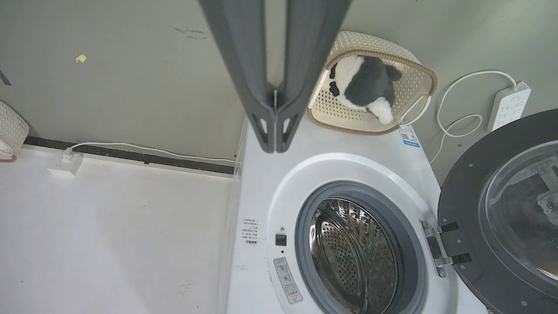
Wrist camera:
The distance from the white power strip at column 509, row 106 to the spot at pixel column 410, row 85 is 48.5 cm.
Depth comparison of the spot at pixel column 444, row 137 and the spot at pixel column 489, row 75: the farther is the spot at pixel column 444, row 137.
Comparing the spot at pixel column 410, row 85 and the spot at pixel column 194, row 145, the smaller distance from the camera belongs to the spot at pixel column 410, row 85.
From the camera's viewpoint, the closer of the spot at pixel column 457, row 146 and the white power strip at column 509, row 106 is the white power strip at column 509, row 106.
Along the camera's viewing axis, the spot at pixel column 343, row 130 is 64.3 cm out.
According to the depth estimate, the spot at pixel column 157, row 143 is 93.3 cm from the camera.
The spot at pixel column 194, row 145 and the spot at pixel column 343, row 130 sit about 65.4 cm from each other.
